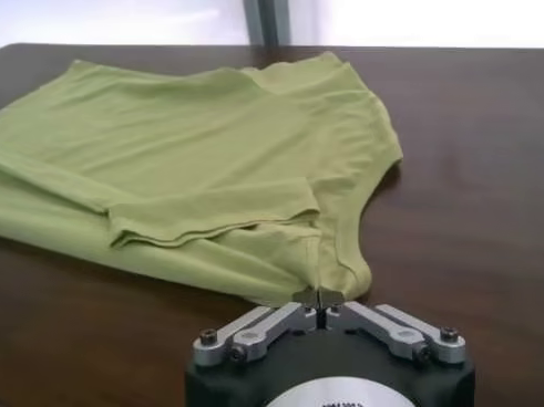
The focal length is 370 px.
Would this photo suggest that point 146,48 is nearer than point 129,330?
No

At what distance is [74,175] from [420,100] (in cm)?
40.9

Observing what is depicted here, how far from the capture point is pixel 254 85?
1.613 feet

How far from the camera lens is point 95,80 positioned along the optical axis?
58.2cm

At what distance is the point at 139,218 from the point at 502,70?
50.0cm

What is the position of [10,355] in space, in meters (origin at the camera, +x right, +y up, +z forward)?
(-0.187, -0.109, 0.272)

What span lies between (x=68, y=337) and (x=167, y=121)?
0.283 meters

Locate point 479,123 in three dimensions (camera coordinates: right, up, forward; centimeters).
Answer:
(23.7, 9.2, 40.0)

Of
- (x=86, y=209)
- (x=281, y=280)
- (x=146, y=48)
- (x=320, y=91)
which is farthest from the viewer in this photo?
(x=146, y=48)

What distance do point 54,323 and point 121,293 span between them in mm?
50

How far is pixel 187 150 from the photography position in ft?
1.376

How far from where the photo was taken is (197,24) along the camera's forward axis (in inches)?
33.01

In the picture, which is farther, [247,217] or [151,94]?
[151,94]

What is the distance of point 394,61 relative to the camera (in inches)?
21.04

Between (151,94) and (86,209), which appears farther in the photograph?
(151,94)

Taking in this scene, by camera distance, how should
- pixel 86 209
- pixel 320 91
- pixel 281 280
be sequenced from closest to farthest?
pixel 281 280
pixel 86 209
pixel 320 91

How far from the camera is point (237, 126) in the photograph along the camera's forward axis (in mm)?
440

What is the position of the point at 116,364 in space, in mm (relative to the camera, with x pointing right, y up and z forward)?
(-106, -110, 254)

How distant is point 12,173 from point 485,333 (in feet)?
1.498

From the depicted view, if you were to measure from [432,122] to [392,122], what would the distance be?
0.046 m

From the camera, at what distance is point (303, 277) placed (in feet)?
0.876

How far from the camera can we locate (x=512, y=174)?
13.23 inches

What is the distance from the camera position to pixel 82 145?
0.451 metres
